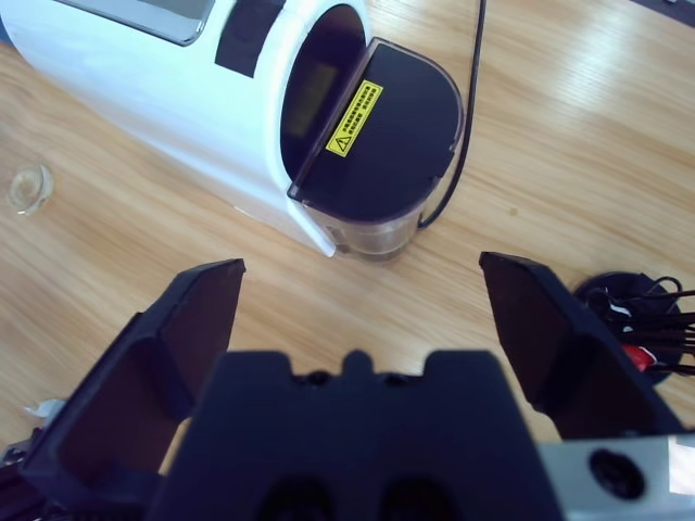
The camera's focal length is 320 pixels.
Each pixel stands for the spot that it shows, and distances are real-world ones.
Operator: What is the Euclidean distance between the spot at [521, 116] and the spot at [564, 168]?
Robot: The direct distance between the spot at [521, 116] and the spot at [564, 168] works out to 0.071 meters.
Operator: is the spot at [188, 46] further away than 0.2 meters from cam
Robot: No.
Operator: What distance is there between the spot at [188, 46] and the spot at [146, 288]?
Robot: The distance separating the spot at [188, 46] and the spot at [146, 288] is roughly 0.294 meters.
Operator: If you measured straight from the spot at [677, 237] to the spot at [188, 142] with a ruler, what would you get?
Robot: The distance from the spot at [677, 237] to the spot at [188, 142] is 0.432 meters.
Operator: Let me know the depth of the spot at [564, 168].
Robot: Along the camera's viewing axis, the spot at [564, 168] is 0.329 meters out.
